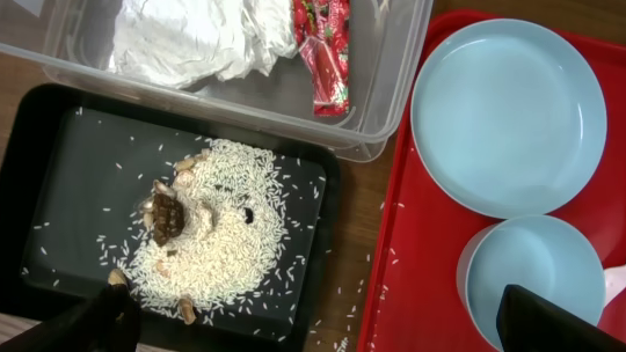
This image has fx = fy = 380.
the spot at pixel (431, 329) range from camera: 13.6 in
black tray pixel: (64, 147)
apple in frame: no
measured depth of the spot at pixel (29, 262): 13.2 in
